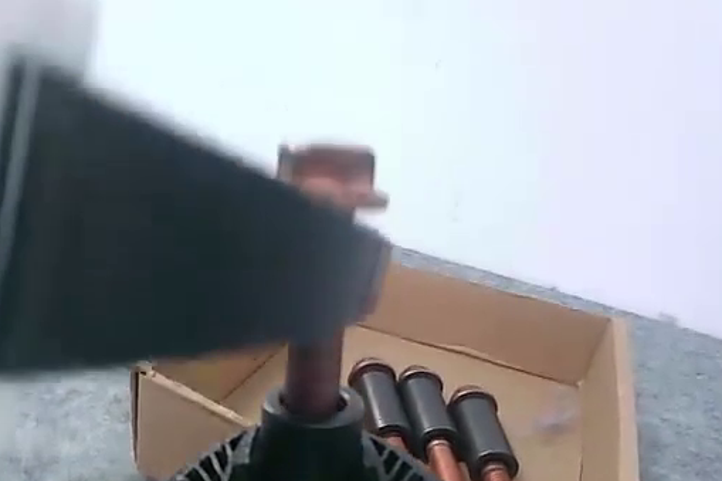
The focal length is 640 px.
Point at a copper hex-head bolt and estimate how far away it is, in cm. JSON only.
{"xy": [490, 457], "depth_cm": 23.3}
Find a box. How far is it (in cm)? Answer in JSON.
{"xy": [549, 358], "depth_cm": 31.4}
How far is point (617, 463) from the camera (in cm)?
20.3
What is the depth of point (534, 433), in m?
0.28
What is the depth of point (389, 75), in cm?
44.0
